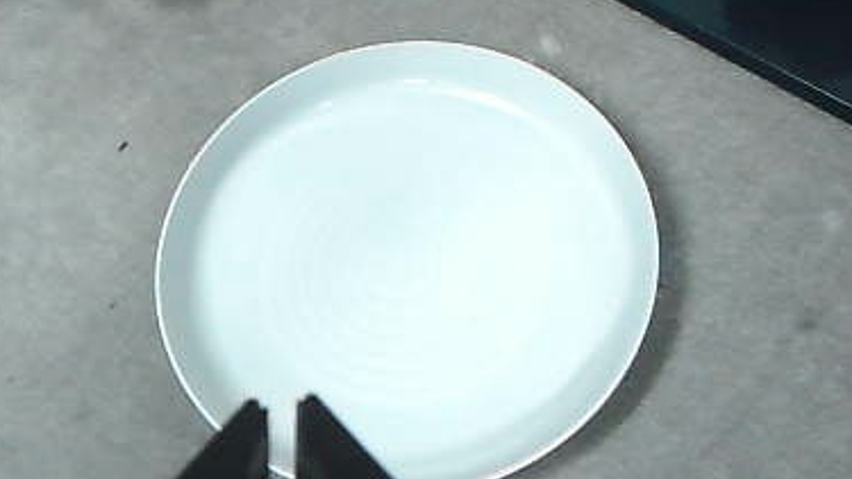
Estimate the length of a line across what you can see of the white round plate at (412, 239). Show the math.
True span ≈ 18.3 cm
Edge pixels: (164, 227), (651, 304)
Span in the image = √((651 − 164)² + (304 − 227)²) = 493 px
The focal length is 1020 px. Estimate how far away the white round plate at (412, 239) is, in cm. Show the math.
Distance from the camera = focal length × true span / span in the image = 1020 × 18.3 / 493 = 37.9 cm
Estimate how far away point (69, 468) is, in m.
0.386
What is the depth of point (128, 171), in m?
0.448
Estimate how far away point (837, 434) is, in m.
0.327
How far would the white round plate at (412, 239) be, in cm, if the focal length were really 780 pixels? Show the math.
Distance from the camera = focal length × true span / span in the image = 780 × 18.3 / 493 = 29.0 cm
